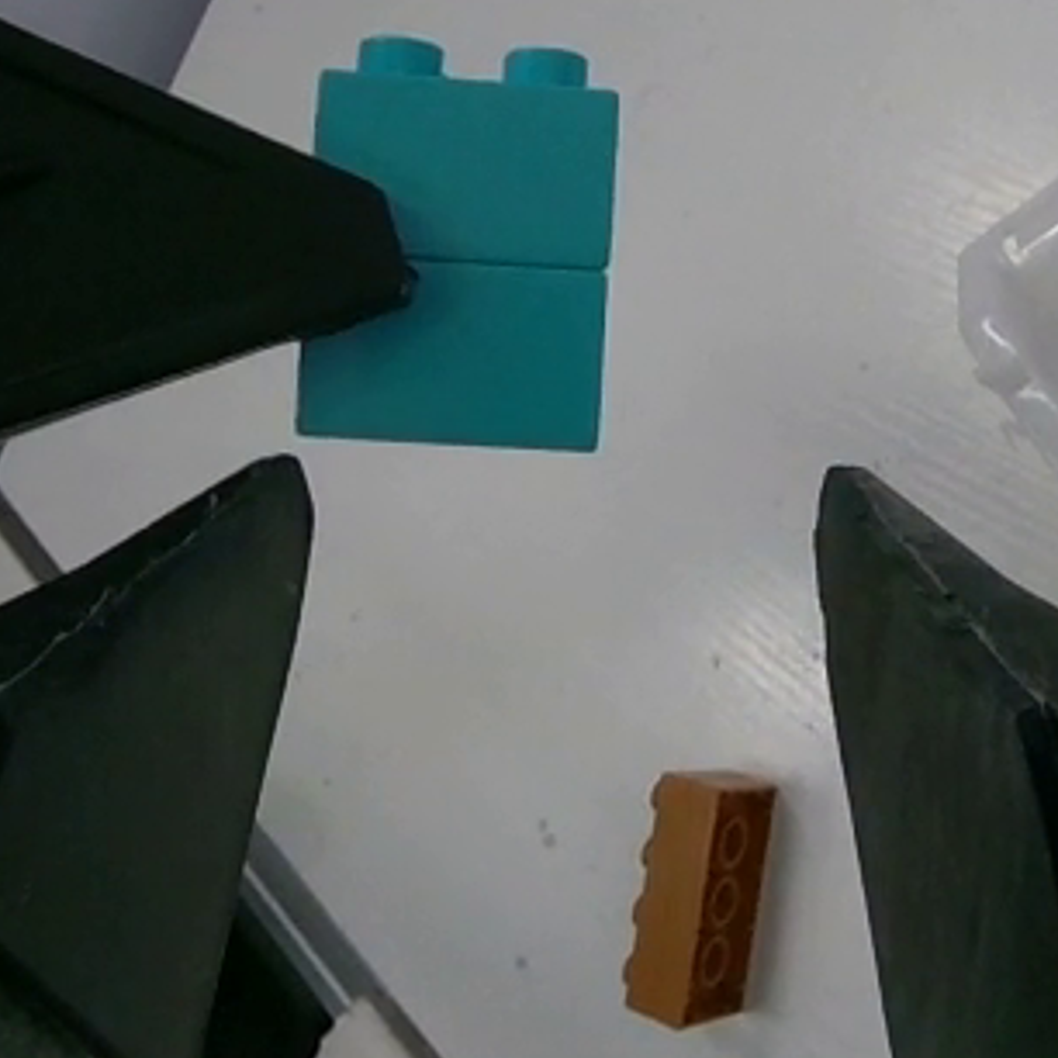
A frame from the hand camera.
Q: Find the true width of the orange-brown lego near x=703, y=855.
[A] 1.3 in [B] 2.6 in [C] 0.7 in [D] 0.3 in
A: [A]
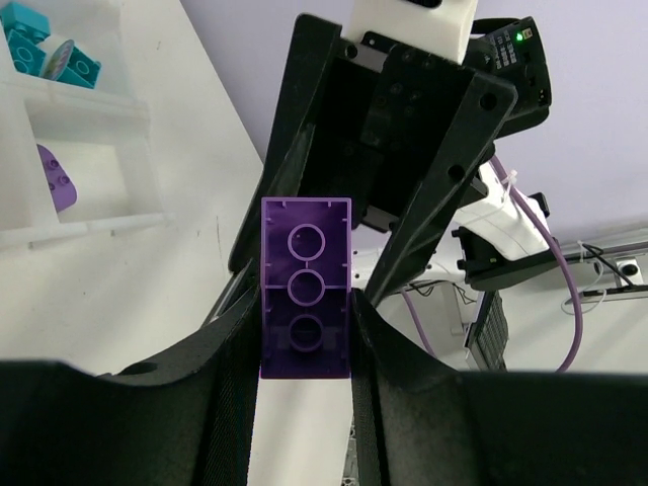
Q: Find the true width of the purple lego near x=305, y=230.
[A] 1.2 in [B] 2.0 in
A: [A]
